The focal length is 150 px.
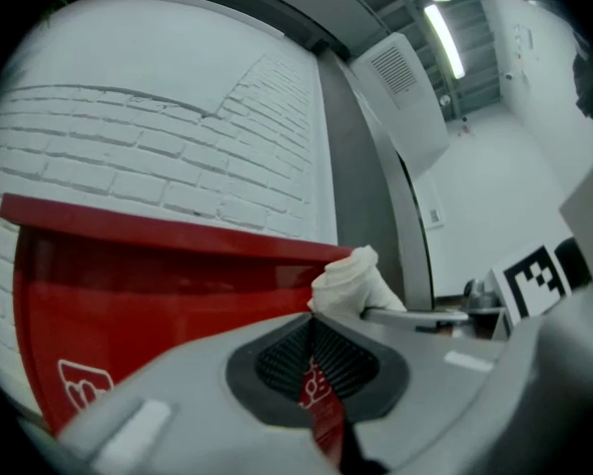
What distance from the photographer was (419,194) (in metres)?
2.113

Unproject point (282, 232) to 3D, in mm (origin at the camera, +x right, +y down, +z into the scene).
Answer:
(-38, -13, 420)

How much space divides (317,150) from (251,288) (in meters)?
0.653

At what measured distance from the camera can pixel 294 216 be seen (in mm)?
456

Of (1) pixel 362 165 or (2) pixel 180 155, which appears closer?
(2) pixel 180 155

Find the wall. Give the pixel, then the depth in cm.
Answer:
(178,154), 28.7 cm

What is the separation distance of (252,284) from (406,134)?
2913 mm

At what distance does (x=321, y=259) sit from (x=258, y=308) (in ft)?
0.222

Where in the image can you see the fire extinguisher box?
(159, 296)

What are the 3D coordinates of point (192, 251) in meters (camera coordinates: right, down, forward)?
(-0.061, 0.008, 0.079)

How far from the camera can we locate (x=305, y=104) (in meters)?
0.661

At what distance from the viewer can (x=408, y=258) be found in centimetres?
34.6

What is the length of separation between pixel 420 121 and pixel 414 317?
9.225 feet

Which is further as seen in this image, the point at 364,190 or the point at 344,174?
the point at 344,174

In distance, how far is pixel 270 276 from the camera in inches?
4.65

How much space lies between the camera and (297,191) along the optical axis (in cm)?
48.4

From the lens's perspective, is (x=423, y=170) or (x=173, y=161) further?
(x=423, y=170)

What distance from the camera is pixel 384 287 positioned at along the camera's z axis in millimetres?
139

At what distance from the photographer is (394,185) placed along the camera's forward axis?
414 mm
